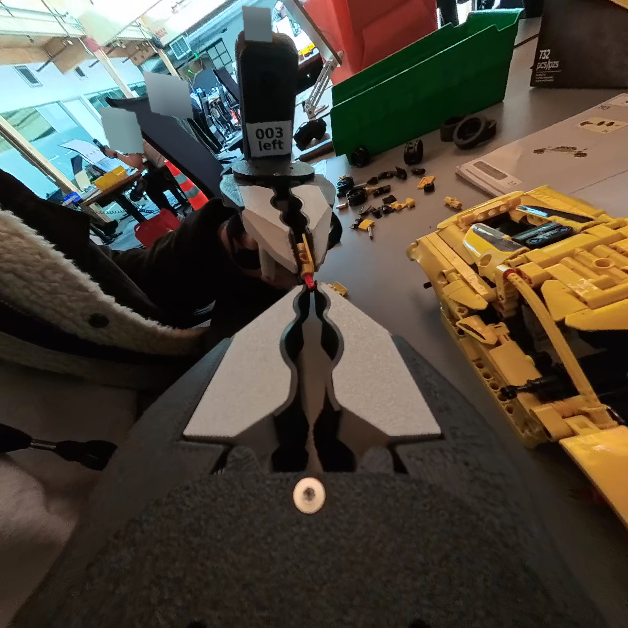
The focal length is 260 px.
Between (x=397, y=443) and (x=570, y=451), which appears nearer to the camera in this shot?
(x=397, y=443)

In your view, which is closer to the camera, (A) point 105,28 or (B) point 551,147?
(B) point 551,147

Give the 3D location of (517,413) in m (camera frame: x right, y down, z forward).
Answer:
(0.109, 0.053, 0.140)

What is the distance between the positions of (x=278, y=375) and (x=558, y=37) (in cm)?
59.5

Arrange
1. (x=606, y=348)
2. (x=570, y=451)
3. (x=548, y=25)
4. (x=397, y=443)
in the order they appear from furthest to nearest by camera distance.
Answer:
(x=548, y=25) → (x=606, y=348) → (x=570, y=451) → (x=397, y=443)

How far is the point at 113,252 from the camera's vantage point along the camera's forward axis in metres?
0.37

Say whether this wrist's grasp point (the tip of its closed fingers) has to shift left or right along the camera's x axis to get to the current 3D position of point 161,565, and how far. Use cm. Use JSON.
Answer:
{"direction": "left", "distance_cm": 2.3}

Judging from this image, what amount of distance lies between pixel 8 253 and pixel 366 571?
0.28 meters

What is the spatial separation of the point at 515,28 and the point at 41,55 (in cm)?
737.0

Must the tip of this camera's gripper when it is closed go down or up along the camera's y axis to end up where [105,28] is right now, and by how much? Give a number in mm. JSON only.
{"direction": "up", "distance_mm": 4716}

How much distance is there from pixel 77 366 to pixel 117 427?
0.225 ft

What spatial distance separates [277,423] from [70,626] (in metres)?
0.04

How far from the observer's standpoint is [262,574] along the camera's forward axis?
41mm

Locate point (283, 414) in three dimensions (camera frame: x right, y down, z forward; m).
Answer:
(-0.008, 0.027, 0.069)

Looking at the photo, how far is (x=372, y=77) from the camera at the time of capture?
0.57m

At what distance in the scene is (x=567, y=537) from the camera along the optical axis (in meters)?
0.12

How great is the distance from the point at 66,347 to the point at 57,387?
3.8cm

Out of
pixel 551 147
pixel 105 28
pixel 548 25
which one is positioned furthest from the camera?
pixel 105 28

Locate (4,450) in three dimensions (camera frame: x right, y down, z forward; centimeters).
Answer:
(-20.9, 9.2, 17.8)

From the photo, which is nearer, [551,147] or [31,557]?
[31,557]

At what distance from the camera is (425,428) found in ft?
0.21

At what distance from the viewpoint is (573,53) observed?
1.154ft

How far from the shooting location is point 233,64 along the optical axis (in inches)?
191.23

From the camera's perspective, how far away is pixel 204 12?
4491 mm

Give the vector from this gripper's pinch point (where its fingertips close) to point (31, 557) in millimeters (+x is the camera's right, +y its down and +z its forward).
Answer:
(-176, 167, 12)

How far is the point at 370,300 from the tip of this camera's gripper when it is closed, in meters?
0.13

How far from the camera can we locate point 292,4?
705 mm
